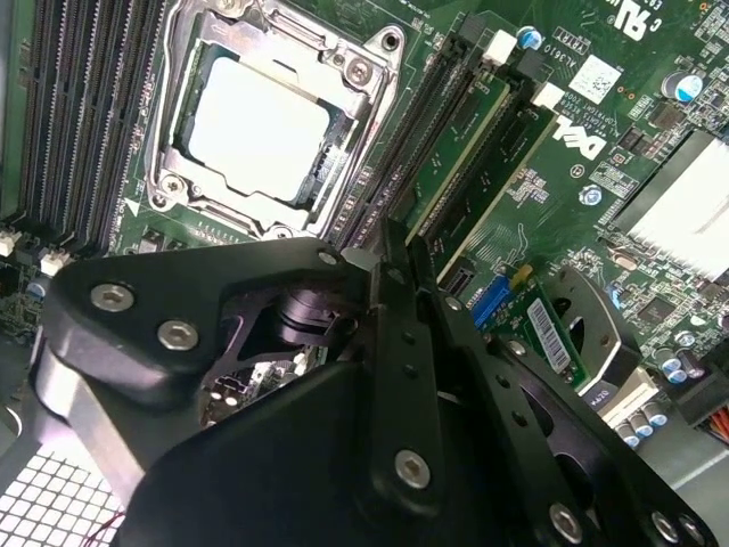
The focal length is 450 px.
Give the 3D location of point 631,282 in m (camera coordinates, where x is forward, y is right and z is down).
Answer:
(0.189, 0.114, 0.005)

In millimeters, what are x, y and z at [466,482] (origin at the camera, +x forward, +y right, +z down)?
(73, 17, 35)

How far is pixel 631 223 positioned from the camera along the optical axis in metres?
0.169

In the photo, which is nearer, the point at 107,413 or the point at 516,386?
the point at 107,413

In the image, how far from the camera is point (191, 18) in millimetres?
144

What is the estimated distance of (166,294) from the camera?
77 millimetres

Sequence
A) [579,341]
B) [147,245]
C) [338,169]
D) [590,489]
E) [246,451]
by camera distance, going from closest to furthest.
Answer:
[246,451]
[590,489]
[579,341]
[338,169]
[147,245]

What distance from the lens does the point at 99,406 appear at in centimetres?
6.5

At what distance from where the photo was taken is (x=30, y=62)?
6.17 inches

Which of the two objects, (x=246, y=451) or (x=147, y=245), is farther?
(x=147, y=245)

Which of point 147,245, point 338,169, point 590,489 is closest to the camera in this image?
point 590,489

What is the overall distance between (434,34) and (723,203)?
119 millimetres

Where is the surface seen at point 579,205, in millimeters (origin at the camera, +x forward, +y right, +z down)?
(173, 84, -25)

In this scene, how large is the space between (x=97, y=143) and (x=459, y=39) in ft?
0.448

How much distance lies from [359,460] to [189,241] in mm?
153

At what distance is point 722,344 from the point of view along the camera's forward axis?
0.200 metres

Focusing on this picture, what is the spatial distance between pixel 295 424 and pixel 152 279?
3.6 centimetres

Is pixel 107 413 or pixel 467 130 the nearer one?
pixel 107 413

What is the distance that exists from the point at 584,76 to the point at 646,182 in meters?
0.048

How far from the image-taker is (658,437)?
22.6 centimetres

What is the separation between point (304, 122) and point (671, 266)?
0.519 ft

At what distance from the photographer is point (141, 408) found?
0.220 ft

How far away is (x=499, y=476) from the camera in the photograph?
0.072 metres
